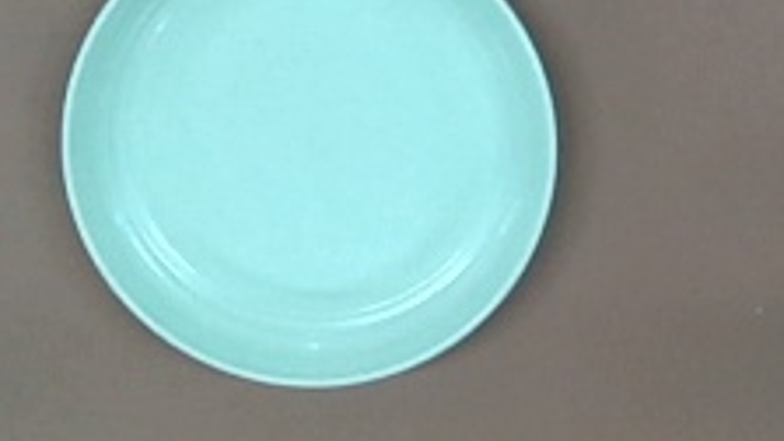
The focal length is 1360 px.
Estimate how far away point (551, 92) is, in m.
0.566
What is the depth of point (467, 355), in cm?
58.4
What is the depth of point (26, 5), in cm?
56.1
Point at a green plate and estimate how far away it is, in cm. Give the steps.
Position in the image: (313, 148)
Opposite edges: (61, 147), (558, 147)
Apparent size = 558 - 61 = 497 px
Actual size ≈ 20.0 cm
Distance = focal length × actual size / apparent size = 1360 × 20.0 / 497 = 54.7 cm
